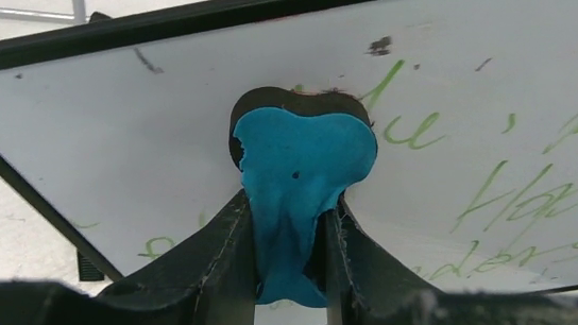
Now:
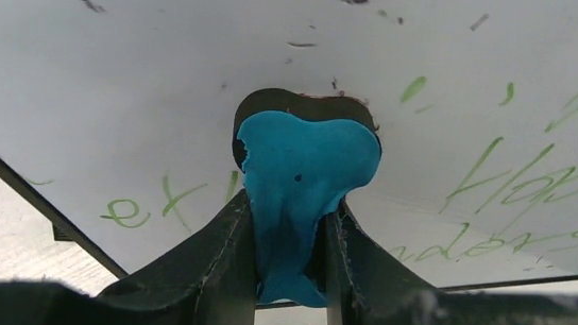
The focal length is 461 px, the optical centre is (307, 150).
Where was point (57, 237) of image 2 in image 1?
[83, 277]
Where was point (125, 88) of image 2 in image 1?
[177, 132]
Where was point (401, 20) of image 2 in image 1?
[417, 66]
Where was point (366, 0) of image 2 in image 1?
[388, 52]
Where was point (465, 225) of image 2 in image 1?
[475, 243]
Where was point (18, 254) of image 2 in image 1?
hidden
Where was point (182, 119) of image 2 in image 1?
[224, 156]
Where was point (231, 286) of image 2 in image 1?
on the gripper
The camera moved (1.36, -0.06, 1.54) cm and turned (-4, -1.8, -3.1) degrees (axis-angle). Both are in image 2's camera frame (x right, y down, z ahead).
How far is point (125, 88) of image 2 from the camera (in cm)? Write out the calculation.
Match in image 1: (177, 132)
Lens distortion: small
With the camera's turn undone = (177, 132) rotated by (4, 1.8, 3.1) degrees = (194, 93)
Disparity in x = 194 − 125 = 69 px
Pixels from centre = 194 − 307 = -113 px
Depth = (focal length × move right − pixels from centre × move ahead) / disparity = (461 × 1.36 − (-113) × 1.54) / 69 = (626.96 − (-174.02)) / 69 = 800.98 / 69 = 11.6 cm
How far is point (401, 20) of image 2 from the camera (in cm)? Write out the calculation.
Match in image 1: (417, 66)
Lens distortion: small
With the camera's turn undone = (417, 66) rotated by (4, 1.8, 3.1) degrees = (440, 38)
Disparity in x = 440 − 401 = 39 px
Pixels from centre = 440 − 307 = 133 px
Depth = (focal length × move right − pixels from centre × move ahead) / disparity = (461 × 1.36 − 133 × 1.54) / 39 = (626.96 − 204.82) / 39 = 422.14 / 39 = 10.8 cm
